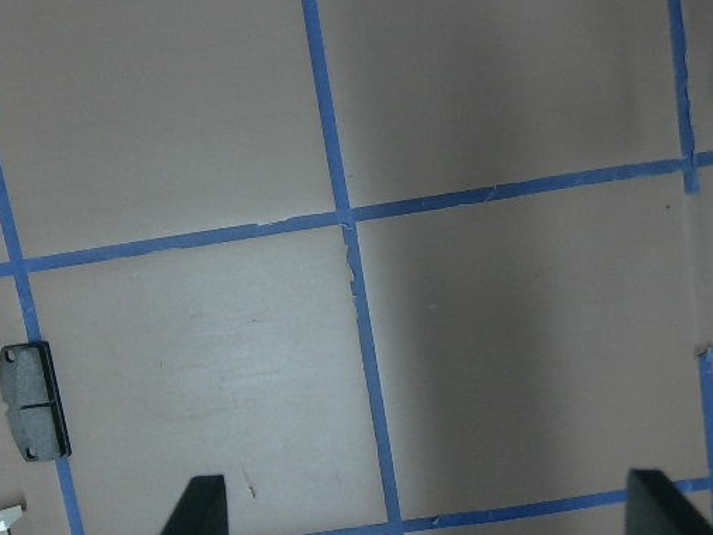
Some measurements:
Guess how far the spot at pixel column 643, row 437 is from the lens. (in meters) 0.481 meters
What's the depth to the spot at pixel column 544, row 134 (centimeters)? 44.8 centimeters
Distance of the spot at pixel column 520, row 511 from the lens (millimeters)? 494 millimeters
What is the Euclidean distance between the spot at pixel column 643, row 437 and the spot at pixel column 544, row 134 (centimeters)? 23.5 centimeters
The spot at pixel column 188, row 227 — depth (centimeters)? 46.8 centimeters
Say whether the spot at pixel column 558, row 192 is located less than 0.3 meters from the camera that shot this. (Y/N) N
